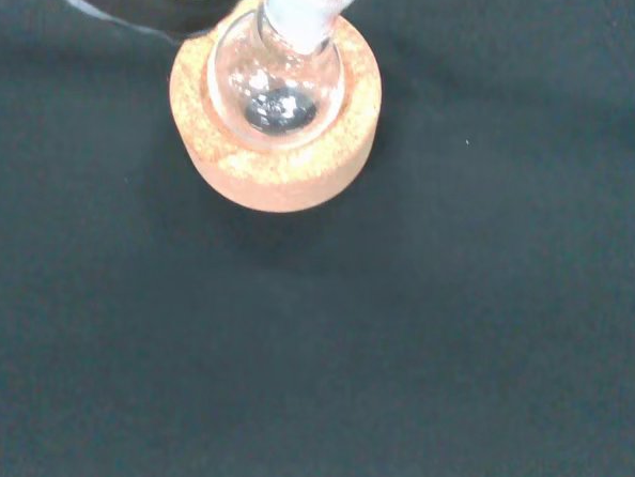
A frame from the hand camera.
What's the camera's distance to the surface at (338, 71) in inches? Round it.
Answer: about 9 inches
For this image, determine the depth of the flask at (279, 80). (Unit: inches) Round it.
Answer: about 9 inches
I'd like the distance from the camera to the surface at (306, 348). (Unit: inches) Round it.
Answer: about 10 inches
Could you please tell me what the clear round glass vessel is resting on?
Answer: A cork ring
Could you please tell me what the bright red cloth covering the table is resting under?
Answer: The surface in view is actually a dark, blackish colour, not bright red.
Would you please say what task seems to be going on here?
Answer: The gripper seems to be handling a round glass flask at its stand, either placing it or picking it up.
